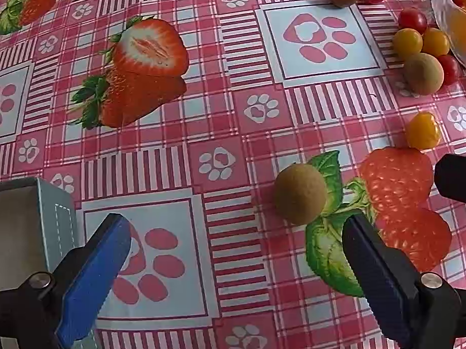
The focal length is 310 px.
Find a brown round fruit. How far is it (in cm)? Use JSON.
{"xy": [301, 192], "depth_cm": 13.0}
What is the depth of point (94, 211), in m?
0.156
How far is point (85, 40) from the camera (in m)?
0.208
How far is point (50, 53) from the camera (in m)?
0.207
